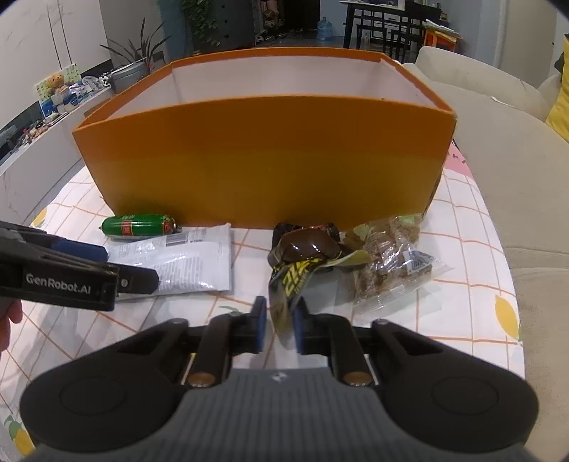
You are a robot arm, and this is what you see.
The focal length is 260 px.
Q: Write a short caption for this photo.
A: A gripper hovers near snack-like packets on a tabletop.
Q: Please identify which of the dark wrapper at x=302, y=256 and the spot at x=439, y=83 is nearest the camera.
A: the dark wrapper at x=302, y=256
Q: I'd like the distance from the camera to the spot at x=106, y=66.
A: 138.8 centimetres
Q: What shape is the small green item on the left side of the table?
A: A short cylinder
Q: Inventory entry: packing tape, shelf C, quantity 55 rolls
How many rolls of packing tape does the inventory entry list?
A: 55 rolls
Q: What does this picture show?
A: A black gripper reaches over a table with a checked cloth, where several small packets and a green cylinder lie in front of an open orange-brown box.
